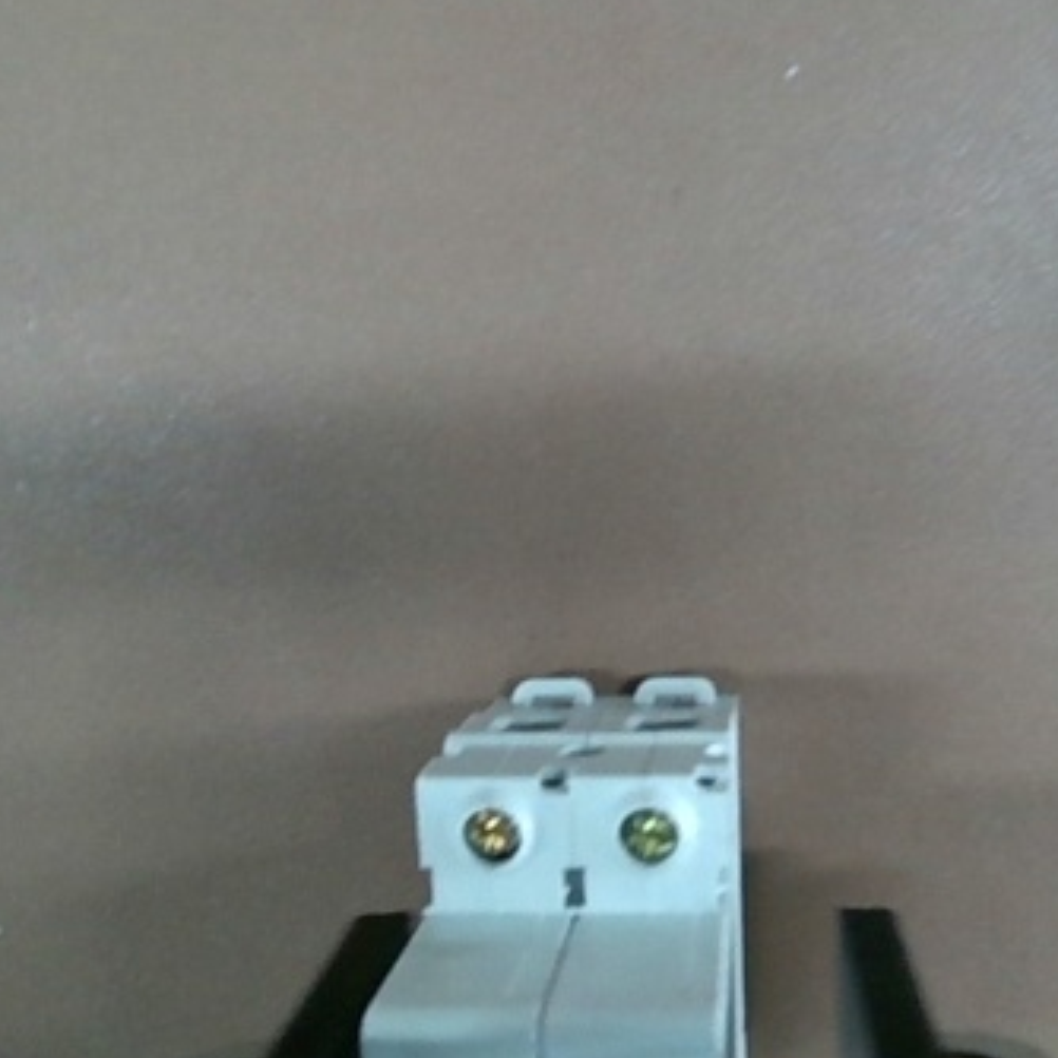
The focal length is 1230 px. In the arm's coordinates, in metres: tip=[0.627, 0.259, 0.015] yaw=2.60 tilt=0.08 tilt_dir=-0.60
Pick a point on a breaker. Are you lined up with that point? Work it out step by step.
Breaker: pixel (552, 1037)
Spot straight below the gripper: (624, 967)
Error right in the image ≈ -0.001 m
Error up in the image ≈ 0.018 m, after correcting for the viewing angle (in raw pixels, the point is below the landing spot)
Image right, in the arm's axes = (cos(yaw), sin(yaw)) = (cos(2.60), sin(2.60)) = (-0.857, 0.516)
Image up, in the arm's axes = (-sin(yaw), cos(yaw)) = (-0.516, -0.857)
Move = error right × image right + error up × image up = -0.001 × (-0.857, 0.516) + 0.018 × (-0.516, -0.857) = (-0.008, -0.016) m
Goal = tip + move = (0.627, 0.259) + (-0.008, -0.016) = (0.619, 0.243) m
Length of the move = √((-0.008)² + (-0.016)²) = 0.018 m
Lined up (within 0.02 m)? 0.018 < 0.02, so yes
